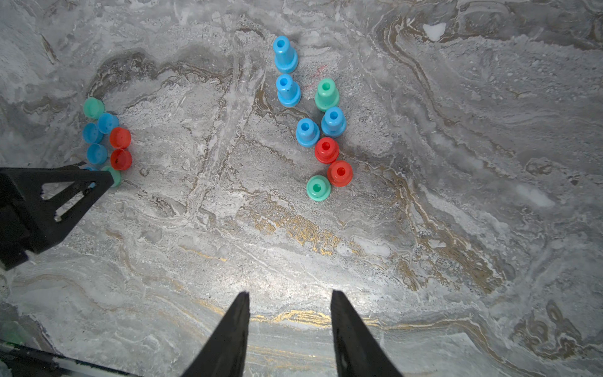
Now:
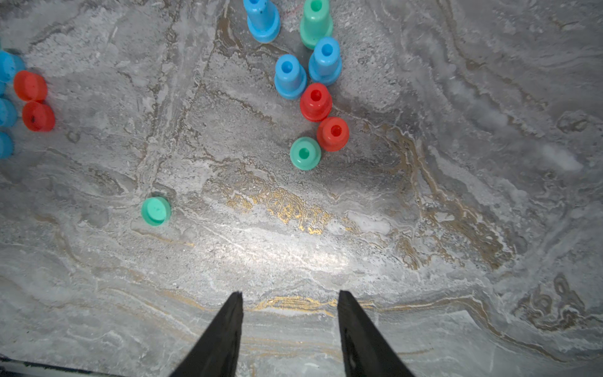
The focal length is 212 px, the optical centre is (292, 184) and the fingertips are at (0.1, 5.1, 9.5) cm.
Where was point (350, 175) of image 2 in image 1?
[355, 206]
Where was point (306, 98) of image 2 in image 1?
[318, 147]
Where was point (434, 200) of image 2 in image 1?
[427, 229]
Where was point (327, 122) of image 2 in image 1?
[334, 165]
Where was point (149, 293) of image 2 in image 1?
[186, 302]
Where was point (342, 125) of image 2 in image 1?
[346, 167]
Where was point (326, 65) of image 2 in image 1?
[333, 125]
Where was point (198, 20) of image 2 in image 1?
[242, 92]
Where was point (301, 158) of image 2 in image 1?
[315, 191]
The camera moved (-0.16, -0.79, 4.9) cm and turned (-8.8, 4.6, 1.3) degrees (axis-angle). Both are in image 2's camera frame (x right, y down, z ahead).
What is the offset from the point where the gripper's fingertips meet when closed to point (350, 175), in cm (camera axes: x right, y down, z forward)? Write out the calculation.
Match in image 1: (355, 206)
Lens distortion: small
With the camera's turn undone = (355, 206) rotated by (8.8, -4.6, -1.3) degrees = (337, 172)
Shift in x = 337 - 350 = -13 px
Pixels from centre = 337 - 292 = 45 px
Depth = (focal length * move right - pixels from centre * move ahead) / shift = (212 * (-0.16) - 45 * 4.9) / (-13) = (-33.92 - 220.5) / (-13) = -254.42 / (-13) = 19.6 cm
Right of the camera = (x - centre x) * depth / focal length = (350 - 292) * 19.6 / 212 = 5.4 cm
Down from the camera = (y - centre y) * depth / focal length = (175 - 184) * 19.6 / 212 = -0.8 cm
From the fingertips = (right, down, depth) - fingertips = (5.4, -0.8, 19.6) - (0.1, 5.1, 9.5) = (5.3, -5.9, 10.1) cm
Would the fingertips close on that exact spot? no
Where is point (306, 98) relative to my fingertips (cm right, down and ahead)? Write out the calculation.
Match in image 1: (318, 147)
Lens distortion: small, but non-square pixels can throw off triangulation
Depth ≈ 15.0 cm
Right of the camera ≈ 1.0 cm
Down from the camera ≈ -5.6 cm
From the fingertips = (right, down, depth) - fingertips = (1.0, -5.6, 15.0) - (0.1, 5.1, 9.5) = (0.9, -10.7, 5.5) cm
Would the fingertips close on that exact spot? no
